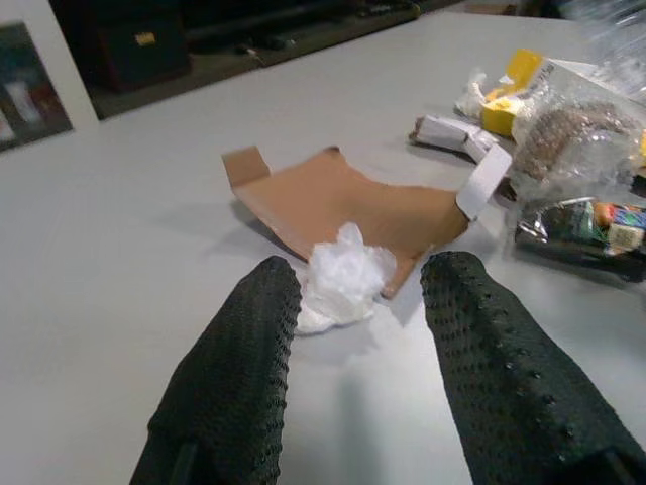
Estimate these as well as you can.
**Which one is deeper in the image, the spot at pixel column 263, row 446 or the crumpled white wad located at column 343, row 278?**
crumpled white wad located at column 343, row 278

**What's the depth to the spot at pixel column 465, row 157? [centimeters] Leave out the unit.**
42.2

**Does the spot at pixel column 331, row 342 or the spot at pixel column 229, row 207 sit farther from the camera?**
spot at pixel column 229, row 207

